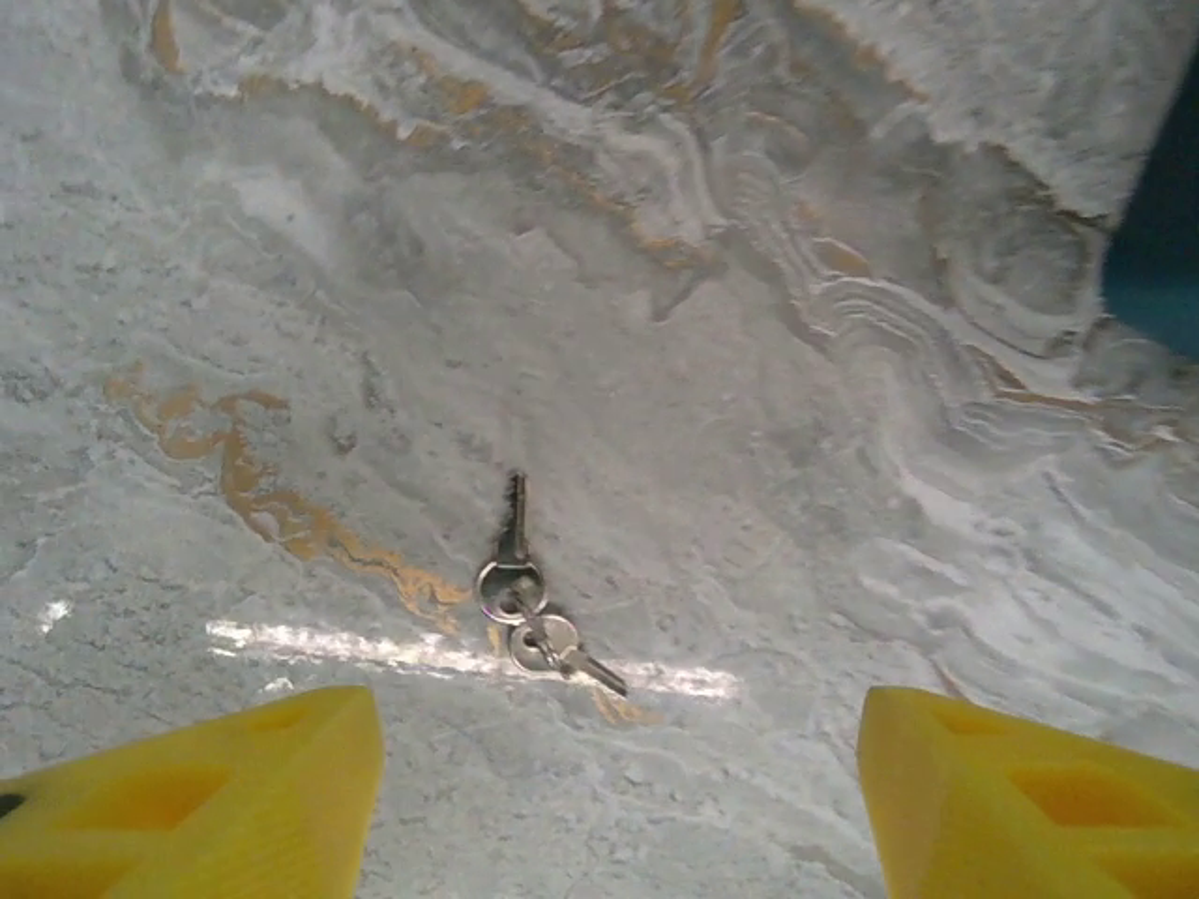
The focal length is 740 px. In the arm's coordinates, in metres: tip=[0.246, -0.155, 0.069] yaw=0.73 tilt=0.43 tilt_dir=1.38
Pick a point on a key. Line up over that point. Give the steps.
Key: at (559, 632)
Spot straight below the gripper: (511, 567)
Offset right in the image ≈ 0.009 m
Offset up in the image ≈ -0.016 m
Image right, in the arm's axes = (cos(yaw), sin(yaw)) = (cos(0.73), sin(0.73)) = (0.745, 0.667)
Image up, in the arm's axes = (-sin(yaw), cos(yaw)) = (-0.667, 0.745)
Move = offset right × image right + offset up × image up = 0.009 × (0.745, 0.667) + (-0.016) × (-0.667, 0.745) = (0.017, -0.006) m
New position = tip + move = (0.246, -0.155) + (0.017, -0.006) = (0.263, -0.161) m
Distance to move = √(0.017² + (-0.006)²) = 0.018 m
Already lined up (within 0.02 m)? 0.018 < 0.02, so yes
